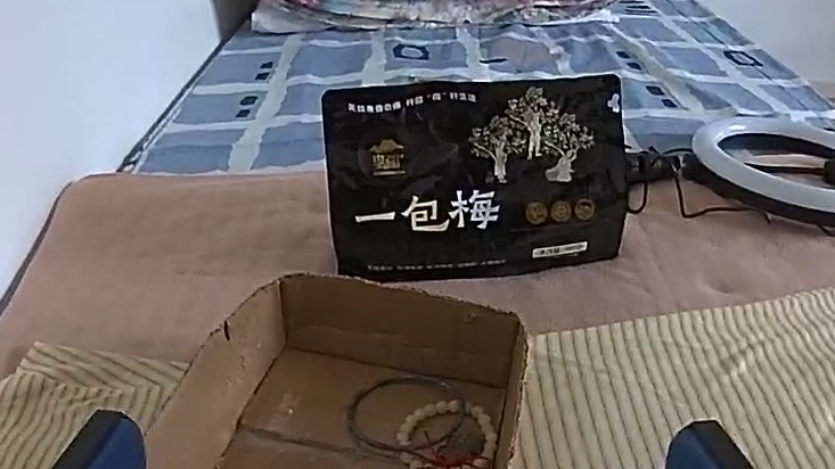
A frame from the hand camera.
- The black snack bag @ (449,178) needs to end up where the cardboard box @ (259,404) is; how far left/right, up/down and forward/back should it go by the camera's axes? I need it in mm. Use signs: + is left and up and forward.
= (126, -149, -116)
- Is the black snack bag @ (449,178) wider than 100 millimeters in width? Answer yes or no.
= Yes
